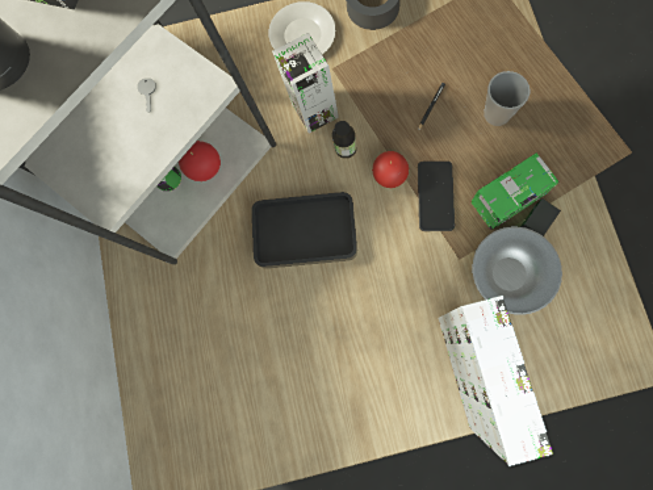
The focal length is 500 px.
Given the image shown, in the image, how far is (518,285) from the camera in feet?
3.006

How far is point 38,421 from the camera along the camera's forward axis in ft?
2.426

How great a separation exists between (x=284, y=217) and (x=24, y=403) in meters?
0.505

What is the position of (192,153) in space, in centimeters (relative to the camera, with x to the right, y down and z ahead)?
(-24.8, -17.2, 94.8)

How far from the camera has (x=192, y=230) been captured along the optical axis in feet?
3.262

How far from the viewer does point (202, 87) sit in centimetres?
79.5

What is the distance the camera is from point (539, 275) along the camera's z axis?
2.973 feet

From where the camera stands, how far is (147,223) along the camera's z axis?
39.64 inches

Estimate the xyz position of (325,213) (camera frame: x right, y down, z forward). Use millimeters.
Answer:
(-2, -63, 985)

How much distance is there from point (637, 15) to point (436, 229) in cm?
151.9

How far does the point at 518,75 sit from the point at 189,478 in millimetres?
942

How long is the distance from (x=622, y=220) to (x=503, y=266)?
3.262ft

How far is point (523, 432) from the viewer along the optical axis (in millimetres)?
608

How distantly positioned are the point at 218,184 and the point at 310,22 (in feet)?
1.326

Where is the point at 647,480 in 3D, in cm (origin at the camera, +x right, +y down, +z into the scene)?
(98.3, 72.2, 148.6)

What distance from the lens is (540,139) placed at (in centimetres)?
97.0

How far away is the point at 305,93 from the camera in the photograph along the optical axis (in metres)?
0.879
